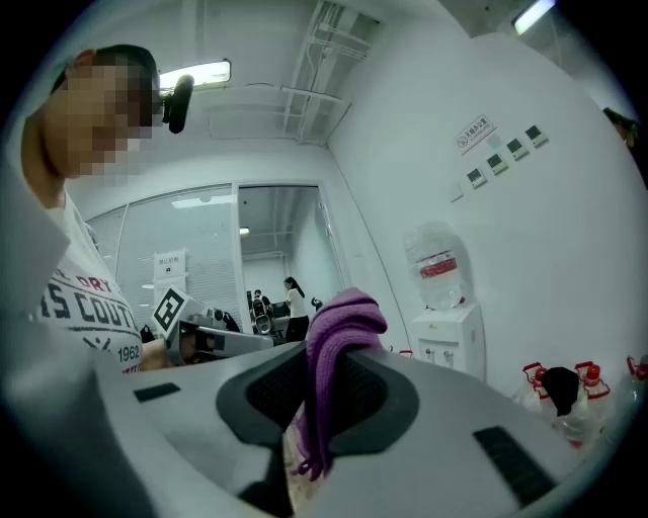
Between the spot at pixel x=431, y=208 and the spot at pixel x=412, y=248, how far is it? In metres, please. It comes to 0.340 m.
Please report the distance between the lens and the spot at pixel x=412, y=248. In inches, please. It's about 28.9 in away.
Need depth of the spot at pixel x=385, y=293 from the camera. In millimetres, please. Roughly 1263 mm from the viewpoint.
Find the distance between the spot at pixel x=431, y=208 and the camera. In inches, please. Estimated at 31.9 in.
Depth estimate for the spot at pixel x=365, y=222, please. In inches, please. Close to 55.9 in.
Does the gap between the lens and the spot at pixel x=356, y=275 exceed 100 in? no
